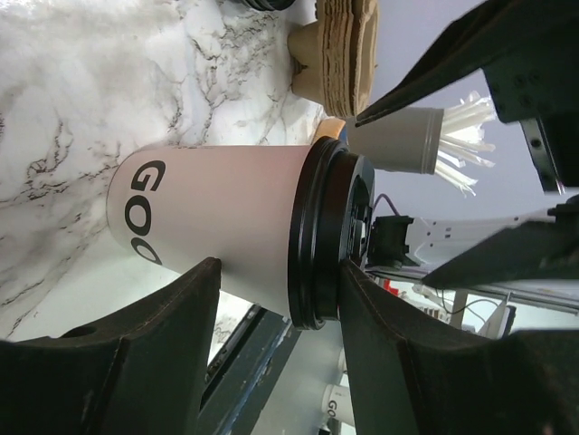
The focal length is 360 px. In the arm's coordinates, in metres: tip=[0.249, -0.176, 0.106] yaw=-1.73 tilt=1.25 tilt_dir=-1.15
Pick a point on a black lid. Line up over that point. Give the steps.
Black lid: pixel (335, 192)
Going straight down, the gripper lands at: (159, 245)
Error right in the picture ~ 0.005 m
Error up in the picture ~ 0.032 m
Picture right, in the arm's axes = (cos(yaw), sin(yaw)) = (cos(-1.73), sin(-1.73)) = (-0.159, -0.987)
Picture up, in the arm's axes = (-sin(yaw), cos(yaw)) = (0.987, -0.159)
Move = error right * picture right + error up * picture up = 0.005 * (-0.159, -0.987) + 0.032 * (0.987, -0.159) = (0.031, -0.010) m
Target = tip + move = (0.249, -0.176) + (0.031, -0.010) = (0.280, -0.186) m
Distance to move = sqrt(0.031**2 + (-0.010)**2) = 0.033 m
Lined up to begin with (within 0.02 m)? 0.033 >= 0.02, so no
